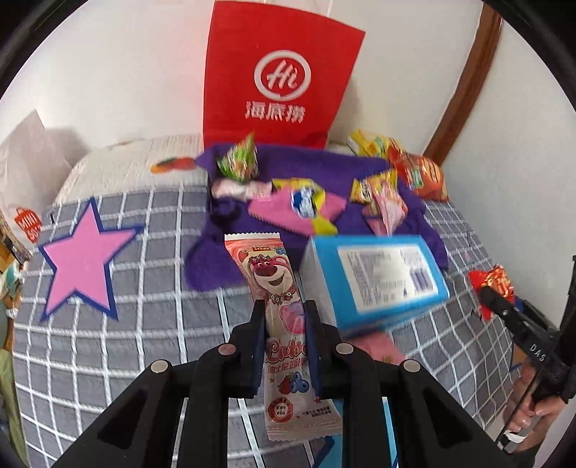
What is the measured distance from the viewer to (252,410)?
0.138 m

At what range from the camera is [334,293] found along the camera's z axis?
0.169 meters

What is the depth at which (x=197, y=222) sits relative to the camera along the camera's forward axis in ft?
0.829

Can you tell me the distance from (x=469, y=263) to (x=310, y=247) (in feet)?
1.209

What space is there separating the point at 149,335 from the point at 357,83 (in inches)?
22.94

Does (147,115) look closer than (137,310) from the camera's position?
No

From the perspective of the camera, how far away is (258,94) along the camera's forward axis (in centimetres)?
28.7

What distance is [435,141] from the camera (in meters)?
0.577

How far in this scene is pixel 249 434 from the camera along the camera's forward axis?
0.122m

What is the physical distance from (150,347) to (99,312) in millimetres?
71

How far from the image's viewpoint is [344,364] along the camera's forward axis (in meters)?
0.068

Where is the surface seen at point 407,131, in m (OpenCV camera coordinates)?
(0.360, -0.317, 0.550)

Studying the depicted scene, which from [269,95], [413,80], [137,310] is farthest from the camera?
[413,80]

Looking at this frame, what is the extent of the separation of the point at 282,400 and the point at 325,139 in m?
0.405

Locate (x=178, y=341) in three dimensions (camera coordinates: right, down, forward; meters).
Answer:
(-0.097, 0.094, 0.162)

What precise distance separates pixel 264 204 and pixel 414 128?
0.602 m

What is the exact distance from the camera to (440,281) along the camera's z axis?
204 mm

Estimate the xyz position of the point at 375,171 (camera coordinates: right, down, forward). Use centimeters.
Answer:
(16.5, -12.1, 38.9)

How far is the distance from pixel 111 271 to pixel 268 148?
285 millimetres

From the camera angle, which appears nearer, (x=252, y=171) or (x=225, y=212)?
(x=225, y=212)

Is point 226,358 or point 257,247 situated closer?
point 226,358

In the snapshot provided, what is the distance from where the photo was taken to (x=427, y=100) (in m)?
0.465

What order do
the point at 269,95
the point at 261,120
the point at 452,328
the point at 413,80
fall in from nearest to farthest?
the point at 452,328
the point at 269,95
the point at 261,120
the point at 413,80
